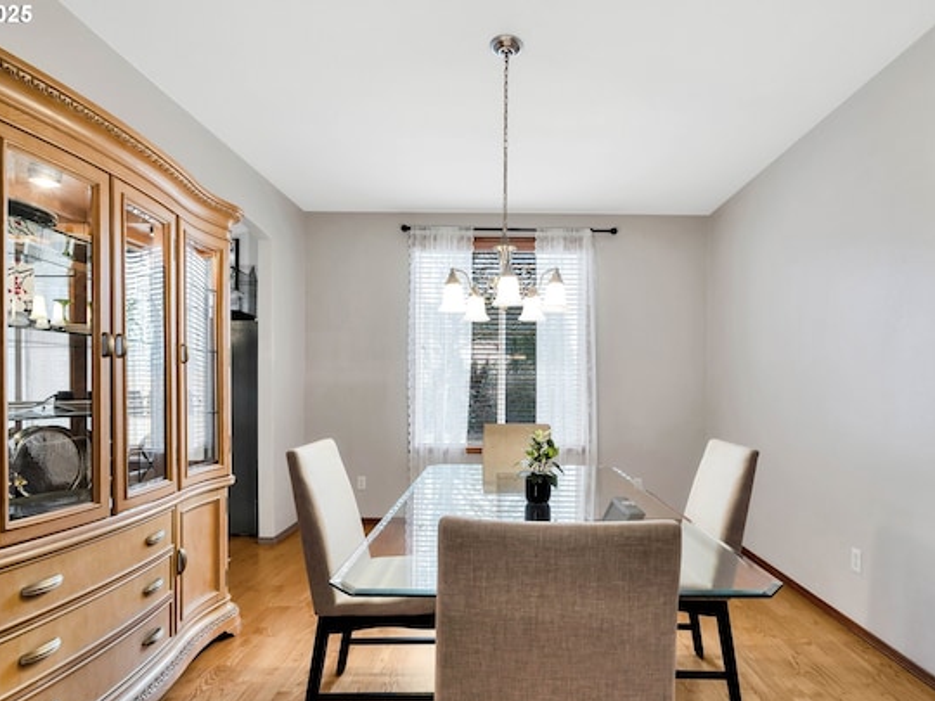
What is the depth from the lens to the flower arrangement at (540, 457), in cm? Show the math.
Opposite edges: (550, 432), (550, 484)
Real span across the line of sight ≈ 20.2 cm
Apparent span = 484 - 432 = 52 px
Focal length ≈ 570 px
Depth = focal length * real span / apparent span = 570 * 20.2 / 52 = 221.4 cm
